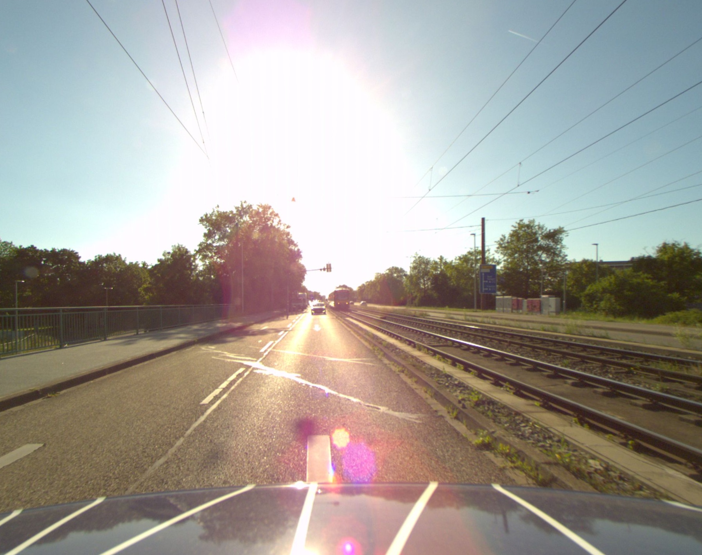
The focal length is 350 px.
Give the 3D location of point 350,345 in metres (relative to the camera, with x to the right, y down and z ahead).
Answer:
(-0.12, 2.56, 13.22)

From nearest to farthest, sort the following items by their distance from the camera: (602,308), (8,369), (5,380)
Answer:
(5,380)
(8,369)
(602,308)

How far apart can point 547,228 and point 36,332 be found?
63.0 m

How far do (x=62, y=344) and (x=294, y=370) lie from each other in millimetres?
8392

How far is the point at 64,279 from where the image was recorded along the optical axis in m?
64.6

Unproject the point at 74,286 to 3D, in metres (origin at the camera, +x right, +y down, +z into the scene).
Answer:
(-54.36, 1.71, 64.00)

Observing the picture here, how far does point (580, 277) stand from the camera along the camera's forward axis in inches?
2444

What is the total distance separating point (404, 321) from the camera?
2678 cm

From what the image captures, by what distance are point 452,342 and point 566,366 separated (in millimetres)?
5108

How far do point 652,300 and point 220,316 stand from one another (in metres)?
30.7

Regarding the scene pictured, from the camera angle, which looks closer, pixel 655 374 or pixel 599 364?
pixel 655 374

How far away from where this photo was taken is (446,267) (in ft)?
228

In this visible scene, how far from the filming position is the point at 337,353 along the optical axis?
37.0ft

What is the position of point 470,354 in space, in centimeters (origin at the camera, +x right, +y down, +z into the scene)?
(359, 239, 1122)

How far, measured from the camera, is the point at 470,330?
1898 centimetres

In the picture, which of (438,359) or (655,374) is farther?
(438,359)

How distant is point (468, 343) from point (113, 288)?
2861 inches

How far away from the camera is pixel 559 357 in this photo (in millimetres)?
10007

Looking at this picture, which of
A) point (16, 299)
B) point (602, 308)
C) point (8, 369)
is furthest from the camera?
point (16, 299)

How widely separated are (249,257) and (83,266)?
40640 mm

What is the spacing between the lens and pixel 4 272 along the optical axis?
5652cm

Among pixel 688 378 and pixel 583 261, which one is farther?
pixel 583 261

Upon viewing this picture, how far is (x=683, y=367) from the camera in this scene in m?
8.40
